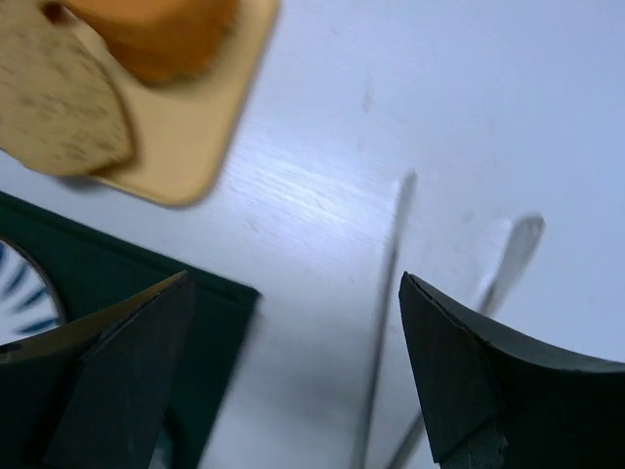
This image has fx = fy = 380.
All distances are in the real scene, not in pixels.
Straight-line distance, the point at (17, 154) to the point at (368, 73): 277 mm.
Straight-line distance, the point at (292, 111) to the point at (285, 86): 23 mm.
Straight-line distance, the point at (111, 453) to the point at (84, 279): 245 mm.
